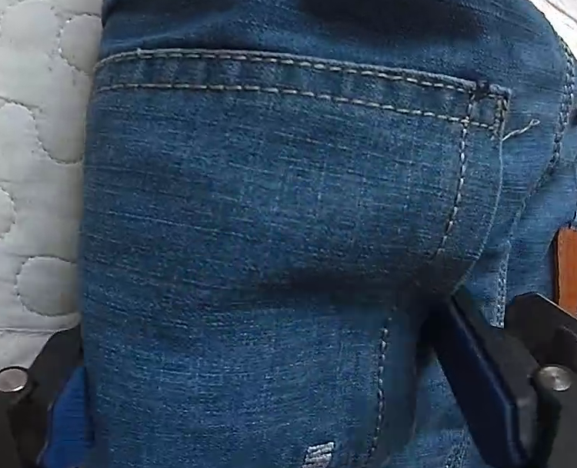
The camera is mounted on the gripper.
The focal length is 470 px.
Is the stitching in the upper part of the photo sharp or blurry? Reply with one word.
Sharp

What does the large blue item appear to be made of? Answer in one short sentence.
It appears to be made of denim.

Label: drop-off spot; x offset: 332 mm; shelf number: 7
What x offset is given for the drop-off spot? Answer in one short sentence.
The x offset for the drop-off spot is 332 mm.

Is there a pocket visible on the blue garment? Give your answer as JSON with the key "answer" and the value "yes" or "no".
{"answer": "yes"}

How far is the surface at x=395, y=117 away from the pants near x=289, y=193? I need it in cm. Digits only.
2.5

